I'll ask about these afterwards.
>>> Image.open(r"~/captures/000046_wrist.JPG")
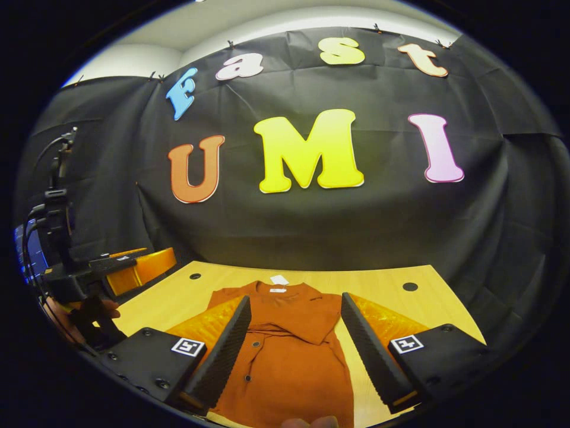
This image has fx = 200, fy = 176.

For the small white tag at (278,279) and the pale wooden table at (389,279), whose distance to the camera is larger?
the small white tag

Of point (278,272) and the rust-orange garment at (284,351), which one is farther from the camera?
point (278,272)

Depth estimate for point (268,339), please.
33.9 cm

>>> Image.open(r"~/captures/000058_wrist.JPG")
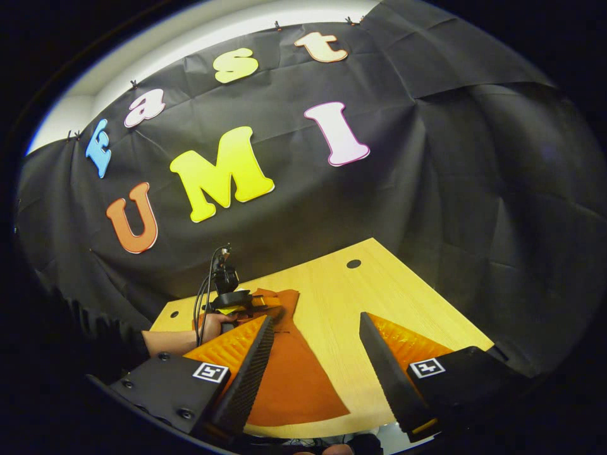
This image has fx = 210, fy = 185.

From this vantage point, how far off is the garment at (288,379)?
30.6 cm

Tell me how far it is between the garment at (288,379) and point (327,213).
63.5 cm

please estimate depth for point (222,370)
6.7 cm

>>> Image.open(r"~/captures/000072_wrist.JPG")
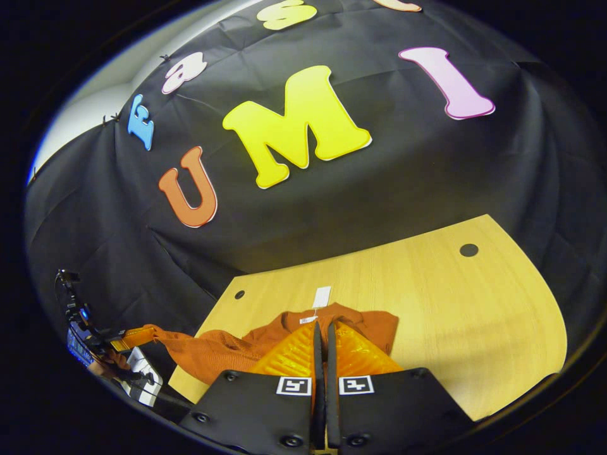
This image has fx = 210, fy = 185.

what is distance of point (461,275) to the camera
35.0 cm

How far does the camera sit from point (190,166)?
62.1 cm

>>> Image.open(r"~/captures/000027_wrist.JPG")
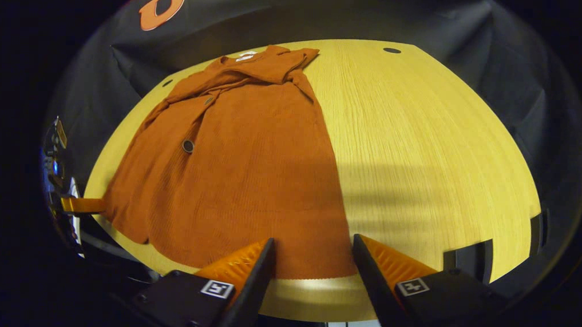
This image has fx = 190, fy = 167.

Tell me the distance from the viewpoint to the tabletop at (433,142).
16.5 cm

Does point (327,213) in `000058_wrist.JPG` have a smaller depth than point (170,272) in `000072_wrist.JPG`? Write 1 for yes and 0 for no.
1

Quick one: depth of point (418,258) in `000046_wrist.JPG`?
55.9 cm

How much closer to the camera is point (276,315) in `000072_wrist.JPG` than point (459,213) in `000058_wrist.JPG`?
10.1 cm

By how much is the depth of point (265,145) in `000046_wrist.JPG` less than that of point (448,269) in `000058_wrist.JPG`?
14.4 cm

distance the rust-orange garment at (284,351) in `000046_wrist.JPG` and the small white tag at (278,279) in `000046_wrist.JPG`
34.2 cm

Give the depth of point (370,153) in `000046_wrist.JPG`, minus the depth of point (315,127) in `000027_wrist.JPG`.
33.8 cm

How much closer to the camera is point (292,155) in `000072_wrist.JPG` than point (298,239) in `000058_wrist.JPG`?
27.0 cm

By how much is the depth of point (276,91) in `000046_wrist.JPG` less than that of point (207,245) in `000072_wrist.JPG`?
16.1 cm

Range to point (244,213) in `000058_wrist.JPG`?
72.6 cm

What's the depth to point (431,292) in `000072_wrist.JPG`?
36.5 cm

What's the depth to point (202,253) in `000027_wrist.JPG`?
14.1 cm

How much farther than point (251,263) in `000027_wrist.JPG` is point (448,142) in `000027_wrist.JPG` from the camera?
5.7 cm

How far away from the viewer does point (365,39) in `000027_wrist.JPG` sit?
45.6 cm

